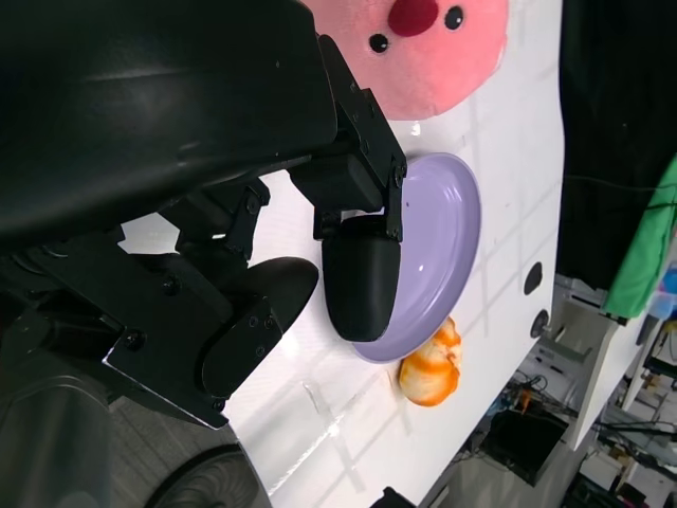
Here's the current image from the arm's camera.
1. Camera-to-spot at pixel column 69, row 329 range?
Roughly 0.075 m.
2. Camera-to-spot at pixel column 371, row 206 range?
Roughly 0.137 m.
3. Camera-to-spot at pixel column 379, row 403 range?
Roughly 0.477 m.
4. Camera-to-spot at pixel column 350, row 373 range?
Roughly 0.416 m.
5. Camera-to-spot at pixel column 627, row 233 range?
Roughly 0.873 m.
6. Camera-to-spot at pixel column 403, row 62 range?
Roughly 0.222 m.
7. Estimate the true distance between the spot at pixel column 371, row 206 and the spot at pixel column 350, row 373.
About 0.309 m.
